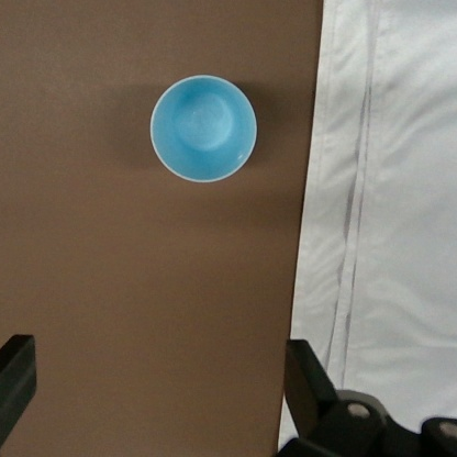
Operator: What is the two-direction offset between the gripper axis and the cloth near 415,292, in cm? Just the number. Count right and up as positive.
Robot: (+23.3, -5.2)
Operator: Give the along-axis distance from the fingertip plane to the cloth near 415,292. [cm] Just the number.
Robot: 24.7
